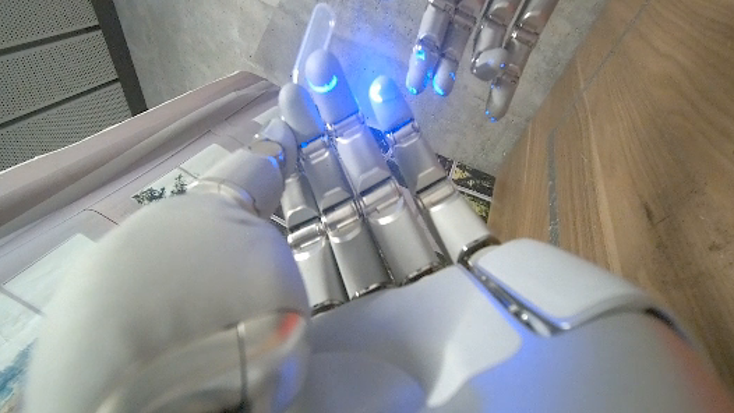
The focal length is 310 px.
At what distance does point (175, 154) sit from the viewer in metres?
0.726

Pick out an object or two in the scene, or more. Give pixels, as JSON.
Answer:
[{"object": "pipette", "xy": [313, 34]}]

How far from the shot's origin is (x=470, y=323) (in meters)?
0.063

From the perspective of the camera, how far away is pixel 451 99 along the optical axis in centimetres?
90.3

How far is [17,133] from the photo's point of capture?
3.621 ft

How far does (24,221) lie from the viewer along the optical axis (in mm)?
522

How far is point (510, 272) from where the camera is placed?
0.243 feet

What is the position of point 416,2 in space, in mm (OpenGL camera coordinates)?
(125, 472, -808)

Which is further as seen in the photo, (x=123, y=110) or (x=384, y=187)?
(x=123, y=110)

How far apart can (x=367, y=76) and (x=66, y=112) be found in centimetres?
119.3

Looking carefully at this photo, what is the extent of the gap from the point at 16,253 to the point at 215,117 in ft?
1.598

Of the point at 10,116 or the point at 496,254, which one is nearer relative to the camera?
the point at 496,254

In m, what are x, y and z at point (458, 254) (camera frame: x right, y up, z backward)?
(0.030, -0.015, -0.102)

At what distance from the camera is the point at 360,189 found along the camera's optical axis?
119 millimetres

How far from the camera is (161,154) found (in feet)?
2.339

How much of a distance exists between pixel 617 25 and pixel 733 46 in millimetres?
336

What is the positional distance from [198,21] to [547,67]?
1.115 m

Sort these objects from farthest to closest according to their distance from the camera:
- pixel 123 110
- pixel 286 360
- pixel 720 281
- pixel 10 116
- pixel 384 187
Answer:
pixel 123 110 → pixel 10 116 → pixel 720 281 → pixel 384 187 → pixel 286 360
